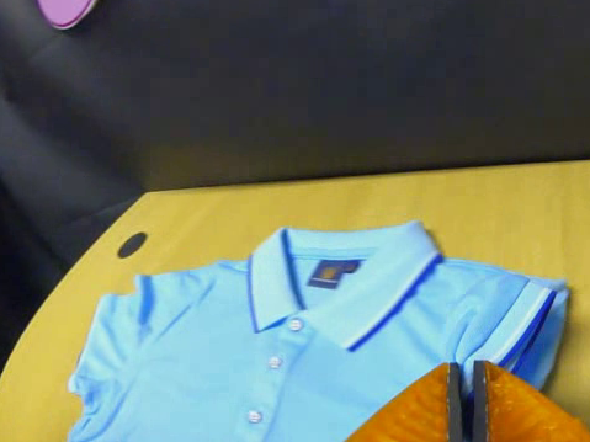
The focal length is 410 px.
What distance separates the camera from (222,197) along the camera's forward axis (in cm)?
51.2

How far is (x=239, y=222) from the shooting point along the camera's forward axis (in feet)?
1.463

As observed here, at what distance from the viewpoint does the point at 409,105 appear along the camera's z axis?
0.324 m

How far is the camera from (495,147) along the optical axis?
0.314 m

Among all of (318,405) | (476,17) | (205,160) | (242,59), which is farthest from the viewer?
(205,160)

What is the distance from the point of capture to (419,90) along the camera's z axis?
309mm

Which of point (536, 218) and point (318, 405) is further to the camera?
point (536, 218)

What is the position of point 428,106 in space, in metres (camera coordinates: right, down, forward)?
(0.111, -0.114, 0.316)

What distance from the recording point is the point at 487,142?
1.031 ft

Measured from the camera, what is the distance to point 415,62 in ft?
0.954

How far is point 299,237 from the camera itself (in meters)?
0.374

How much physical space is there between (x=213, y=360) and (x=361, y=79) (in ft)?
0.949

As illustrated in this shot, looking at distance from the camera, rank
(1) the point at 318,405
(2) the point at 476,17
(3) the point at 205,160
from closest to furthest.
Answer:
(1) the point at 318,405 < (2) the point at 476,17 < (3) the point at 205,160

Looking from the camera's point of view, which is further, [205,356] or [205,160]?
[205,160]

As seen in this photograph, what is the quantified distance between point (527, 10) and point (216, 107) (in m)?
0.333

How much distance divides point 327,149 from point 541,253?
9.74 inches

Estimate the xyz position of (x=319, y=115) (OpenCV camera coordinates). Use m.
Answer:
(0.020, -0.115, 0.374)

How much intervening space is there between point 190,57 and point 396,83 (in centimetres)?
23.0

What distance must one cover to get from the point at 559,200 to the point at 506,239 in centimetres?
6.2

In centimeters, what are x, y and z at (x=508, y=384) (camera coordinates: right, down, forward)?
(6.2, 6.2, 10.3)

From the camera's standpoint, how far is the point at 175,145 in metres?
0.510

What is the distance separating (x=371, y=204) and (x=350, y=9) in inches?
7.91

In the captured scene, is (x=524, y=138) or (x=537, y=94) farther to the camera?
(x=524, y=138)
